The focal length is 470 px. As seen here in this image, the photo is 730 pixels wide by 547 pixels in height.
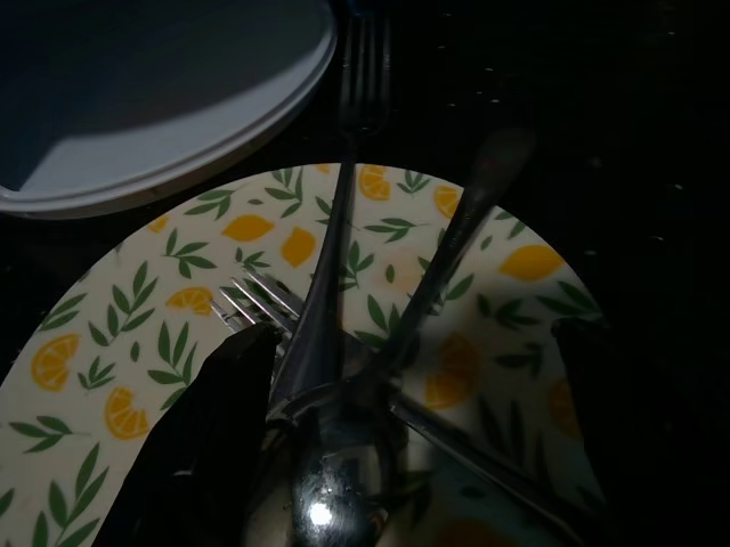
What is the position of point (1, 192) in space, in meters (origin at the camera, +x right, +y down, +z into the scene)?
(-0.157, -0.033, 0.197)

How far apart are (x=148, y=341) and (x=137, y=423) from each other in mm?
28

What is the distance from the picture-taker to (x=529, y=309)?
14.7 cm

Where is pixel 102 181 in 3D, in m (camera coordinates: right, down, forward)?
(-0.114, -0.038, 0.198)

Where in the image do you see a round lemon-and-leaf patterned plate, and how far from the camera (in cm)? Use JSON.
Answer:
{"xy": [103, 343], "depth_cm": 16.0}

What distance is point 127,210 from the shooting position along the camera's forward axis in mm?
208

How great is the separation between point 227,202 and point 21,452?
109 mm

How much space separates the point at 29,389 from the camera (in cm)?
15.1

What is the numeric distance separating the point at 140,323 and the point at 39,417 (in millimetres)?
41

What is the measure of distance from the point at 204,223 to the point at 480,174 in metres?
0.112

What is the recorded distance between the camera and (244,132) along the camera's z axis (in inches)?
8.20

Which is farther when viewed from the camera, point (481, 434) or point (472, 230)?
point (472, 230)

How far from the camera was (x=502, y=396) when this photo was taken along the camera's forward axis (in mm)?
135

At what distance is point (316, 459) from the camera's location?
0.101 metres

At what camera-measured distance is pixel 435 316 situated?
0.153 m

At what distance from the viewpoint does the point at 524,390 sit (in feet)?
0.441

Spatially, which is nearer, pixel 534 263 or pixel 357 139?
pixel 534 263

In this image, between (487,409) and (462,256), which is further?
(462,256)
